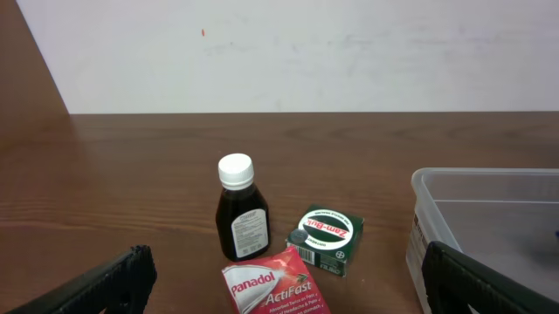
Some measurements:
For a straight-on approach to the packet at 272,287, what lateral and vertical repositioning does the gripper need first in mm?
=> 7 millimeters to the left, 121 millimeters down
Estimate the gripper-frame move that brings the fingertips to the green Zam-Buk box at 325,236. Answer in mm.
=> 43 millimeters to the right, 122 millimeters down, 148 millimeters forward
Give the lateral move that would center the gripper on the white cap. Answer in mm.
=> 39 millimeters to the left
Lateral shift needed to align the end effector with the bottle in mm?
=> 37 millimeters to the left
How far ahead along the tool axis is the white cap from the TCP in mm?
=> approx. 143 millimeters
